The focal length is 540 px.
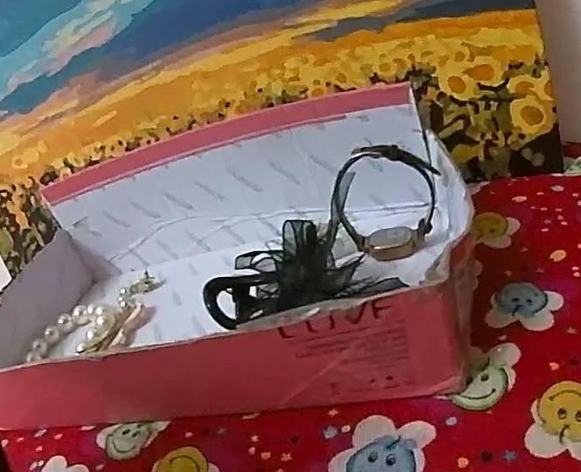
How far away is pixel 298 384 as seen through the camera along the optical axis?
20.7 cm

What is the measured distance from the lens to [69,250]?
1.294 feet

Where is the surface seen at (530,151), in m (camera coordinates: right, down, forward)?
(0.167, -0.068, 0.350)

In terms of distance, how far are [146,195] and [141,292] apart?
6.9 centimetres

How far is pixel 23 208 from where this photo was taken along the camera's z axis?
0.447 metres

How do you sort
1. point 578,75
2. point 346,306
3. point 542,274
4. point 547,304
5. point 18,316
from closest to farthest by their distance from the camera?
point 346,306 < point 547,304 < point 542,274 < point 18,316 < point 578,75

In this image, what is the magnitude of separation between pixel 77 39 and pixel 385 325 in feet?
1.102

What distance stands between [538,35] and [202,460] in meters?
0.332

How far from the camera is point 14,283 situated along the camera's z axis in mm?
334

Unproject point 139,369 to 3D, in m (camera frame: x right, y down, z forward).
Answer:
(-0.065, 0.055, 0.215)

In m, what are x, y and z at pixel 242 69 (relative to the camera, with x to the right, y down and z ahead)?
(-0.033, -0.121, 0.370)

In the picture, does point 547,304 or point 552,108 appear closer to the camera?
point 547,304

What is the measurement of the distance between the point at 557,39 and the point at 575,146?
0.087 meters

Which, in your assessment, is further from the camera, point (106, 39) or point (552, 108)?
point (106, 39)

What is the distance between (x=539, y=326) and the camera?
0.710 feet

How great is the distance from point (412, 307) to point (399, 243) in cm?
11.2

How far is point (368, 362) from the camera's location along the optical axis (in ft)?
0.644

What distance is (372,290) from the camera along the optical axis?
10.42 inches

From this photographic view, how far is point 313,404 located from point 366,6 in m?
0.263

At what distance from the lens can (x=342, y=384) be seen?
204 millimetres

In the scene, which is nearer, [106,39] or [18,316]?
[18,316]

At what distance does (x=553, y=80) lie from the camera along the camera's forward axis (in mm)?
370

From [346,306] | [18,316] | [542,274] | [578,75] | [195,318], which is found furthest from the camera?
[578,75]
